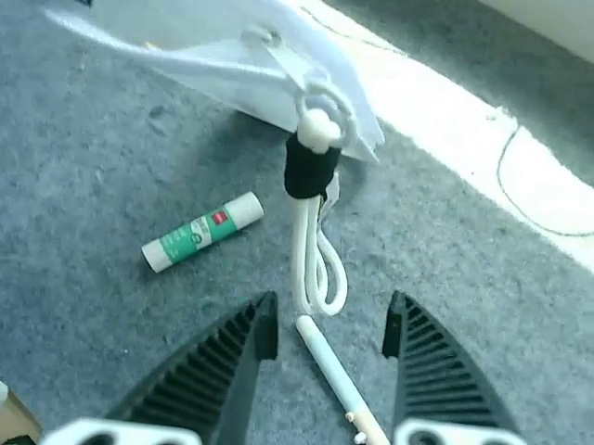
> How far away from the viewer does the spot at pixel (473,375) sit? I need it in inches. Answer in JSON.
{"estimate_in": 3.5}
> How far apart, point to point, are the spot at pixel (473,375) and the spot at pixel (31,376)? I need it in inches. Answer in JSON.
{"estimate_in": 10.2}
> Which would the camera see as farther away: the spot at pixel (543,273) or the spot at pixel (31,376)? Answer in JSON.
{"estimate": "spot at pixel (543,273)"}
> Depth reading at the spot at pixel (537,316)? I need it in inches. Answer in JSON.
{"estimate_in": 11.0}
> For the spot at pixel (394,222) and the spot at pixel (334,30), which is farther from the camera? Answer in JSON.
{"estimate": "spot at pixel (334,30)"}
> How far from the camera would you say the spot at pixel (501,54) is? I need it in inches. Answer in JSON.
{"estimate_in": 15.4}
